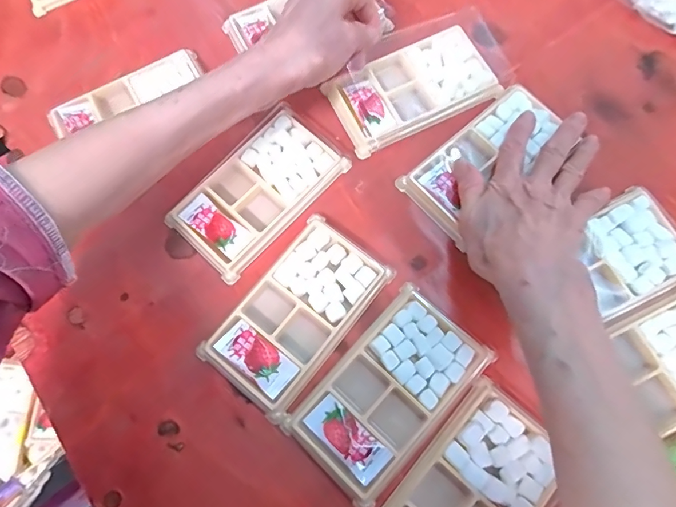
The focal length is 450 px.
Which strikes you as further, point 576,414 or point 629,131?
point 629,131

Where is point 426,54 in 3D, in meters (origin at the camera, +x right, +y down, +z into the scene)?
(0.077, -0.173, 0.387)

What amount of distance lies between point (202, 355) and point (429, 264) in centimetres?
18.3

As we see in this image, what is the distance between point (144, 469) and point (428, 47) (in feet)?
1.32

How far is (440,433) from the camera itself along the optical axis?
30.2 cm

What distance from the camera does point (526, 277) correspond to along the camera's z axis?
0.835 feet

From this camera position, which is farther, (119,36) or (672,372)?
(119,36)

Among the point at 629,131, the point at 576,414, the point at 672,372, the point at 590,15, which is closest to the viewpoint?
the point at 576,414

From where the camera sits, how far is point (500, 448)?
0.958ft

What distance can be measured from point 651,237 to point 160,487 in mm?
395

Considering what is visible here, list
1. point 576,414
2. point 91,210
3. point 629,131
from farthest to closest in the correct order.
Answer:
1. point 629,131
2. point 91,210
3. point 576,414

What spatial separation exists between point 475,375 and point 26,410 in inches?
21.32

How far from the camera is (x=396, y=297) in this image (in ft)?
1.09

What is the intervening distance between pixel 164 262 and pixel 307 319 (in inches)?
4.89

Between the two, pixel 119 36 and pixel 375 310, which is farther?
pixel 119 36

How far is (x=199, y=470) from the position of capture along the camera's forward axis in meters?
0.31

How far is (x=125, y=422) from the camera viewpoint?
31.8cm

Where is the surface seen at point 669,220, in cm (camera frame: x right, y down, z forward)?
(24.5, -2.5, 33.0)

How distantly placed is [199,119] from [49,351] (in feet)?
0.71

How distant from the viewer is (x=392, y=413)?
0.31 m

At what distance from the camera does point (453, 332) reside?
31.6 centimetres

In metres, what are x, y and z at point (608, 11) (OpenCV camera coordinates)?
(0.249, -0.222, 0.409)

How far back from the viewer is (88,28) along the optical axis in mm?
428
